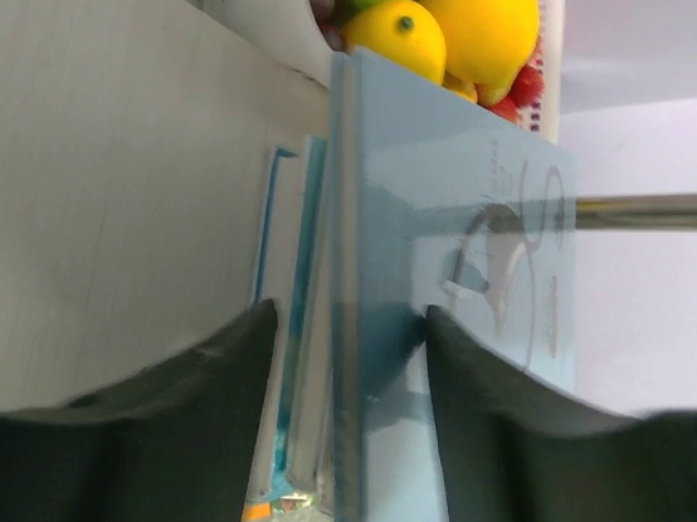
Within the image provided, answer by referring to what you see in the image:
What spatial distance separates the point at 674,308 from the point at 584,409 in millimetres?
728

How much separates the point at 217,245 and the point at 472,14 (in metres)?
0.186

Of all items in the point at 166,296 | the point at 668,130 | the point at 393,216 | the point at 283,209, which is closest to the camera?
the point at 393,216

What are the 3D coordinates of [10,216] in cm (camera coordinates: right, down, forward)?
(-9.8, -1.3, 14.6)

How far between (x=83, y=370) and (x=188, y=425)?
10.7 cm

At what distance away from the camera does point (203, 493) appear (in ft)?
0.280

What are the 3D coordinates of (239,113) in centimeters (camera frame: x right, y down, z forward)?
(-4.6, -6.2, 21.0)

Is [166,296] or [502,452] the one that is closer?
[502,452]

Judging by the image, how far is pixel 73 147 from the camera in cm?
15.8

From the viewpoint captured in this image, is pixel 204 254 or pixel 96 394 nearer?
pixel 96 394

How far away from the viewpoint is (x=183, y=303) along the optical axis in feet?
0.629

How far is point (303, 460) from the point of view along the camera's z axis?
194 millimetres

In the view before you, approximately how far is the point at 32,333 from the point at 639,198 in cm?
35.5

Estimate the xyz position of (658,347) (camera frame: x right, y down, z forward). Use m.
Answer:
(0.438, 0.123, 0.675)

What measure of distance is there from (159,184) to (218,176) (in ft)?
0.088

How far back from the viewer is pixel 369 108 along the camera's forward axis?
13.0 centimetres

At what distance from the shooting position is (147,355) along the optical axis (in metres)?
0.181

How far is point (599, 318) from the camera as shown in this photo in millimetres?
724

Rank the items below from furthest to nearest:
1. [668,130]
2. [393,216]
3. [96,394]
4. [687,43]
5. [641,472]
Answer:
[668,130] → [687,43] → [393,216] → [96,394] → [641,472]

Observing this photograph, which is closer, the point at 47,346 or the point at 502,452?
the point at 502,452

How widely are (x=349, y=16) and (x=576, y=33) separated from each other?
432 millimetres

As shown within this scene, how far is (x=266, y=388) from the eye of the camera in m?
0.133

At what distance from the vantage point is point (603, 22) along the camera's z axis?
1.798 feet
